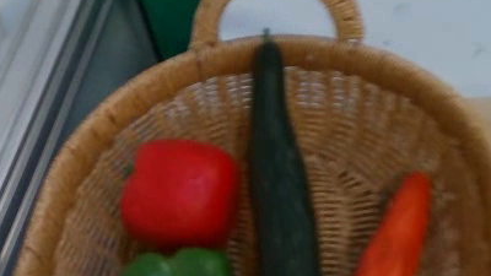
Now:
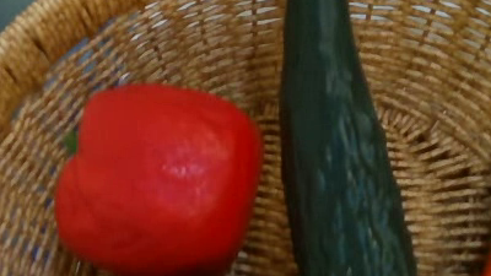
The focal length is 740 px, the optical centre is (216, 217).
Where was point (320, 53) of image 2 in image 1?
[269, 118]
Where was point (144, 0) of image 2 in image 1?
[172, 94]
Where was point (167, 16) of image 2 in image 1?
[187, 103]
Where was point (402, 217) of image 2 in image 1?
[310, 203]
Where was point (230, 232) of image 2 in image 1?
[219, 218]
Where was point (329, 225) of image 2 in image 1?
[270, 206]
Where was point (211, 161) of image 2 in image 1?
[208, 176]
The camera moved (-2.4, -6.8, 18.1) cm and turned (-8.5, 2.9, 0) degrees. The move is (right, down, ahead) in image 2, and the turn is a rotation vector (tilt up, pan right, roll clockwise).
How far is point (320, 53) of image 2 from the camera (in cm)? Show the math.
Match in image 1: (269, 118)
Lens distortion: small
With the camera's turn undone = (269, 118) rotated by (8.5, -2.9, 0) degrees = (232, 3)
Parallax in x = 232 - 320 = -88 px
Pixels from centre = 232 - 216 = 16 px
Depth = (focal length × move right - pixels from centre × move ahead) / parallax = (740 × (-2.4) - 16 × 18.1) / (-88) = (-1776 - 289.6) / (-88) = -2065.6 / (-88) = 23.5 cm
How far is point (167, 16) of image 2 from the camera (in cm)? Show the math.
Match in image 1: (187, 103)
Lens distortion: small
With the camera's turn undone = (187, 103) rotated by (8.5, -2.9, 0) degrees = (148, -13)
Parallax in y = -13 - 16 = -29 px
Pixels from centre = -13 - 217 = -230 px
Depth = (focal length × move down - pixels from centre × move ahead) / parallax = (740 × (-6.8) - (-230) × 18.1) / (-29) = (-5032 - (-4163)) / (-29) = -869 / (-29) = 30.0 cm
